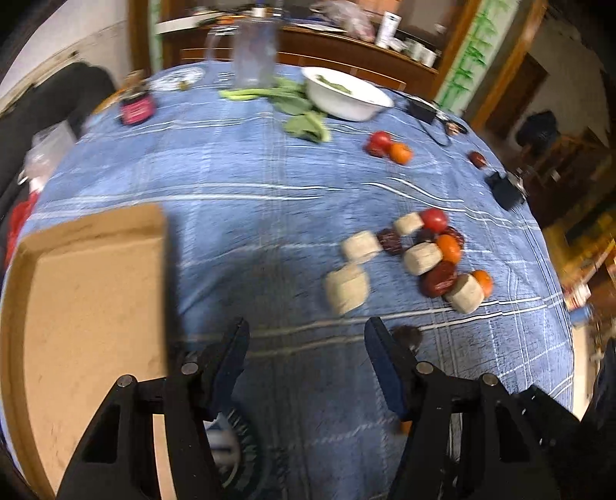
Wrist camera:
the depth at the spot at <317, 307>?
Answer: 0.180 m.
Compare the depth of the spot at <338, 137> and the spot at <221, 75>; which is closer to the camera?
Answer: The spot at <338, 137>.
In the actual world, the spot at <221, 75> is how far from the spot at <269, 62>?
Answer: 0.155 m.
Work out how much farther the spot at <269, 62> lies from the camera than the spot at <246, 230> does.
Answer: 0.081 m.
